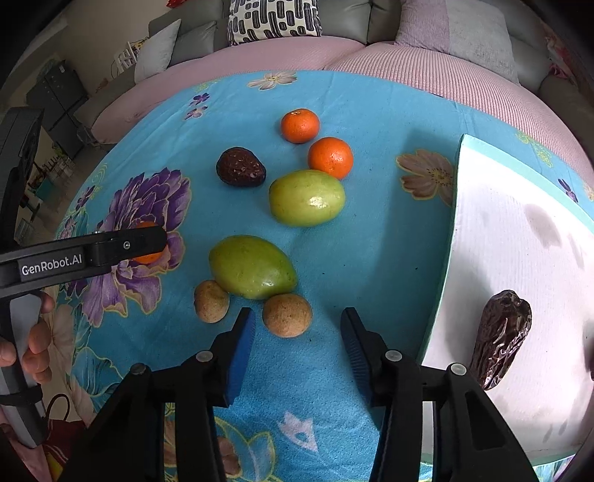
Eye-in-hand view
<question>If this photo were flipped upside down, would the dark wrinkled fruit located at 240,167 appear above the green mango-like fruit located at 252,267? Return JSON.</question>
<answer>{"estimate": "no"}</answer>
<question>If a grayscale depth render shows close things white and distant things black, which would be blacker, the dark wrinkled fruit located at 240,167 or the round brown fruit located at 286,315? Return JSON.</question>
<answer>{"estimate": "the dark wrinkled fruit"}</answer>
